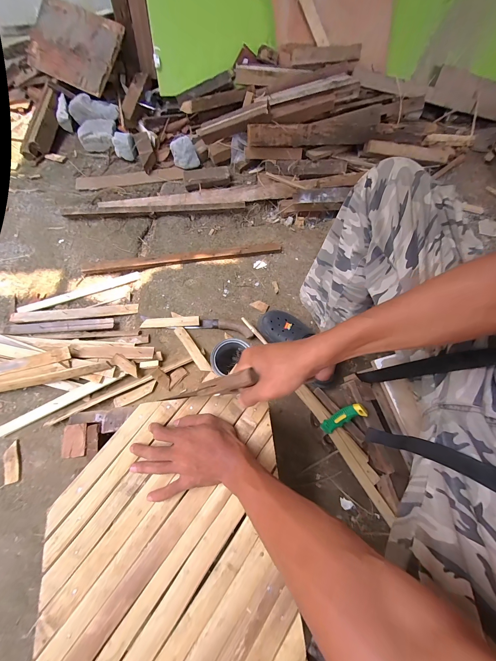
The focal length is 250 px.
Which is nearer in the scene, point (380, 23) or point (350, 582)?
point (350, 582)

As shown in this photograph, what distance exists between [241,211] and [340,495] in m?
0.955

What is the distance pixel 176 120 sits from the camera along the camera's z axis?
3.211 feet

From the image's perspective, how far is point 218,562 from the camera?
351 mm

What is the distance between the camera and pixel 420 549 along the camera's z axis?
0.271 m

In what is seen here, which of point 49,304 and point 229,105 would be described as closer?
point 49,304

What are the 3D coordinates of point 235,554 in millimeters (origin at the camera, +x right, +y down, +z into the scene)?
(-17, 319, 355)

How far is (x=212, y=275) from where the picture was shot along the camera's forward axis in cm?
84.5

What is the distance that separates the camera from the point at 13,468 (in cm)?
64.9

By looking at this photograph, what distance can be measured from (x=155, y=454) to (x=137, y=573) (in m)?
0.157

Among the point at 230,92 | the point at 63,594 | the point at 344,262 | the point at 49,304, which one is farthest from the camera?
the point at 230,92

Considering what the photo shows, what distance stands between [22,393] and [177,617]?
696mm

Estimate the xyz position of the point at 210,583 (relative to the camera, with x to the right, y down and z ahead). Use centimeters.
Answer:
(-5.2, 35.0, 34.4)

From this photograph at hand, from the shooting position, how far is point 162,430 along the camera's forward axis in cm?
37.5

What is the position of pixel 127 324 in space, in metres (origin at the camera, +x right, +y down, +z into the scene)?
(-0.393, -0.019, 0.814)

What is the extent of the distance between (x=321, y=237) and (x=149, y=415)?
81.4 cm

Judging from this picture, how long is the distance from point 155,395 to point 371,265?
625 mm

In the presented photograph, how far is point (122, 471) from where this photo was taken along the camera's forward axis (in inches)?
15.35

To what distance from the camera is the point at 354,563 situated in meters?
0.196

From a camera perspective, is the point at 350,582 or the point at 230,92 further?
the point at 230,92

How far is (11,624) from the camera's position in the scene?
1.861 ft

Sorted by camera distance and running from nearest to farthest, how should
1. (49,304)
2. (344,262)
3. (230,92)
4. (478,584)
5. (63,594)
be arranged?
1. (478,584)
2. (63,594)
3. (344,262)
4. (49,304)
5. (230,92)

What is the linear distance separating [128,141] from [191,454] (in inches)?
45.31
